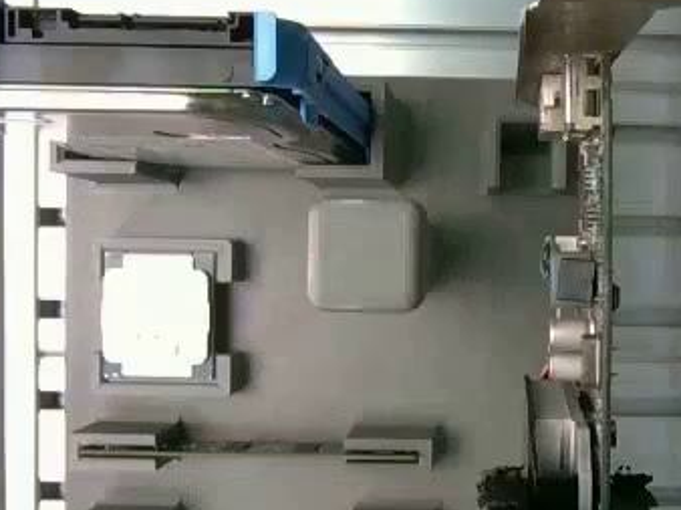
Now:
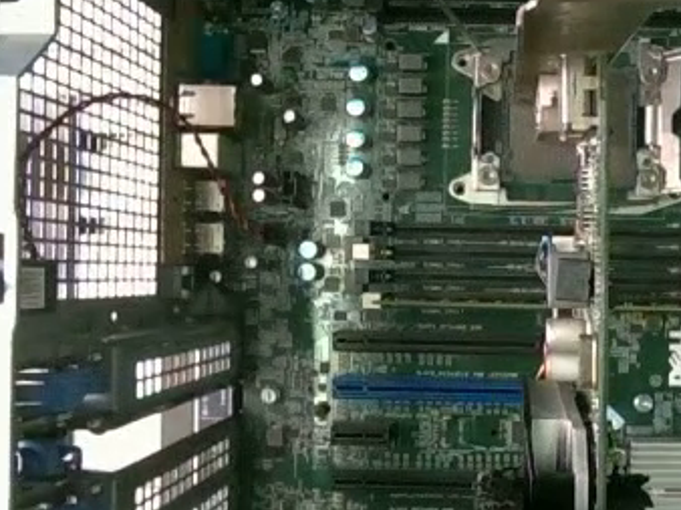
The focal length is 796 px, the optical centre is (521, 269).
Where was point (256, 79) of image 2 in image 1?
out of view
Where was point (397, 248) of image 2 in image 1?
out of view
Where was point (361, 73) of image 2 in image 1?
out of view
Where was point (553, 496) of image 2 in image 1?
on the gripper
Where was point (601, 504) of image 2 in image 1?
on the gripper
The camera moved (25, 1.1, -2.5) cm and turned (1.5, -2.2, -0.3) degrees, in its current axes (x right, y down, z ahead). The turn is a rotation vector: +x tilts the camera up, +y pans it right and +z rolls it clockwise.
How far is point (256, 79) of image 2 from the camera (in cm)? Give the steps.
Match in image 1: out of view, so can't triangulate
Estimated depth ≈ 34.1 cm
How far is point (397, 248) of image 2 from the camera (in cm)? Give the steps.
Match in image 1: out of view, so can't triangulate
Estimated depth ≈ 34.5 cm
